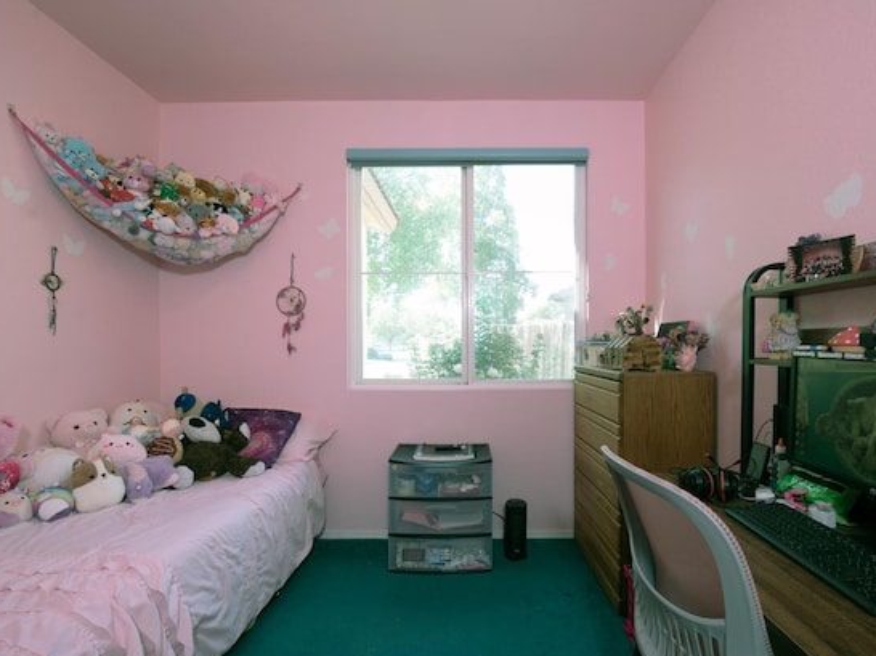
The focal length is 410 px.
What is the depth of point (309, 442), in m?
2.37
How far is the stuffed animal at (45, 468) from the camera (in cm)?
161.1
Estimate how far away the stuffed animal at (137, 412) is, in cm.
208.8
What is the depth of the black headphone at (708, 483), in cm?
131.9
